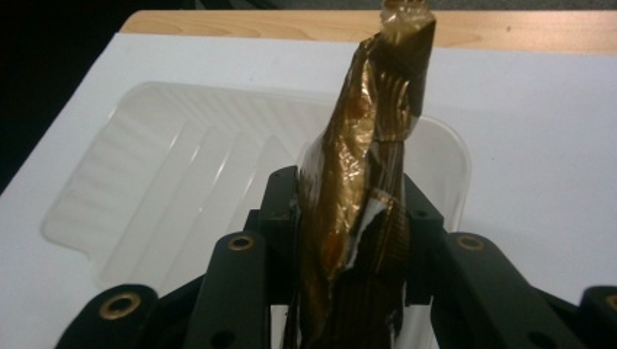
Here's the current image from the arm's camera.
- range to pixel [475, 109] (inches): 9.1
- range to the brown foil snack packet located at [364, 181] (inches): 2.6
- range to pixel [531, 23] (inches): 10.3
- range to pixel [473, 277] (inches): 2.4
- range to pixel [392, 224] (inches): 2.6
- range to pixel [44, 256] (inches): 12.7
